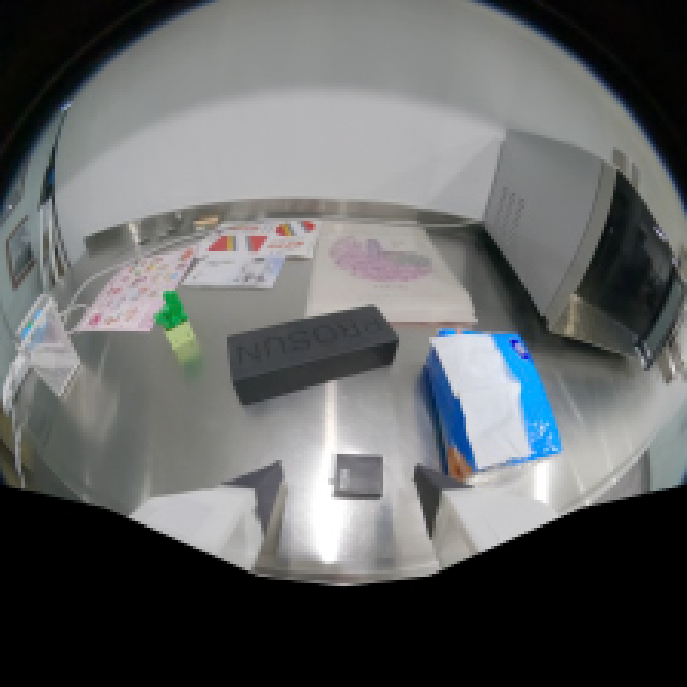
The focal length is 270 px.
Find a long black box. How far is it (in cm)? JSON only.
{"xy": [311, 351], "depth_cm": 23.2}
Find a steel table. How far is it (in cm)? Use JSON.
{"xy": [231, 446], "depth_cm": 20.3}
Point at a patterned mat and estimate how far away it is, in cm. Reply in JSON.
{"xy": [384, 262], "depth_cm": 39.7}
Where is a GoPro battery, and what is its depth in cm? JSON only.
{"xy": [360, 473], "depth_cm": 18.5}
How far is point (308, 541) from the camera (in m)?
0.157
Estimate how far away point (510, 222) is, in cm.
38.5
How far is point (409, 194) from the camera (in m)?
0.493
